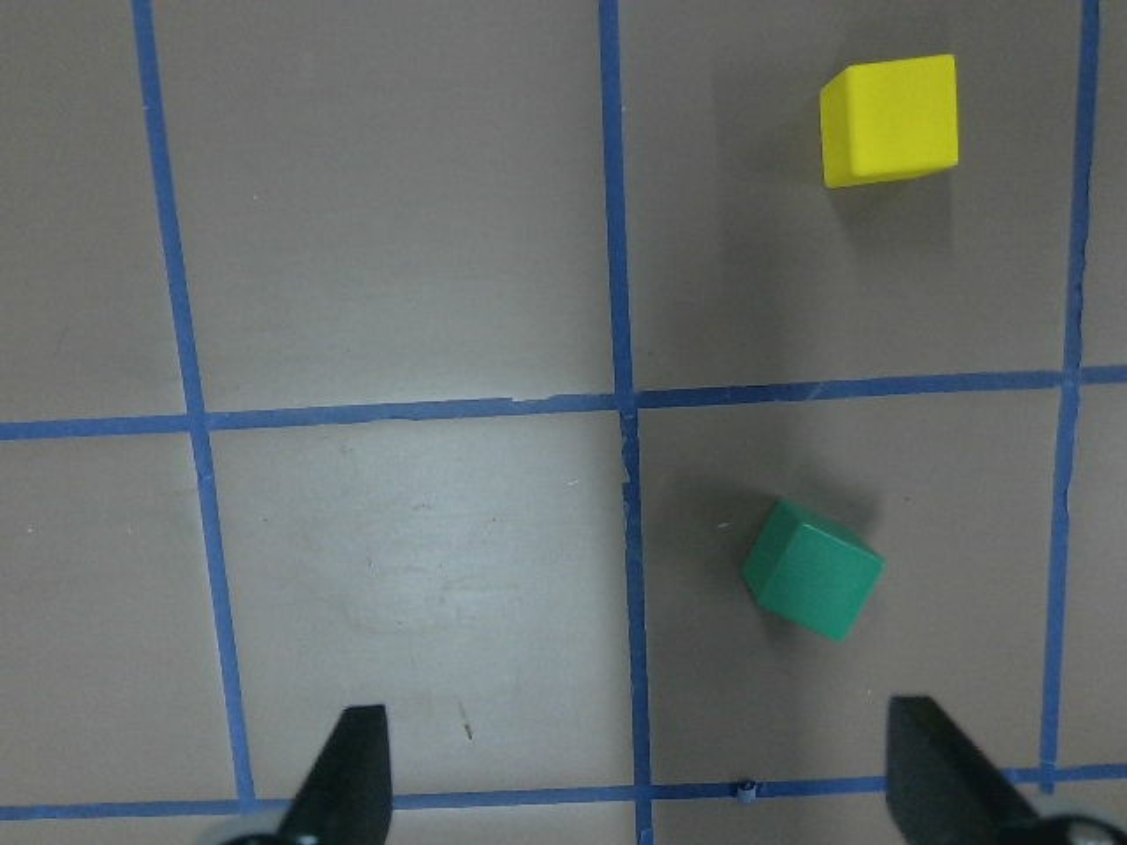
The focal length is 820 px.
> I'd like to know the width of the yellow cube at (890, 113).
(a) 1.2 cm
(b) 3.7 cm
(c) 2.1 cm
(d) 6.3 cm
(d)
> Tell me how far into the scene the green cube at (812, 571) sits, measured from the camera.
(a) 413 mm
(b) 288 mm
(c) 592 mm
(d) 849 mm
(a)
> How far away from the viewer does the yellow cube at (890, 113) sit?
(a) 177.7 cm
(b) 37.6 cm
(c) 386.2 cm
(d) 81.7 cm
(b)
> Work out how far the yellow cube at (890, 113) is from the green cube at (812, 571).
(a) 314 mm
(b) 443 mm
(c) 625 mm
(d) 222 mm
(d)
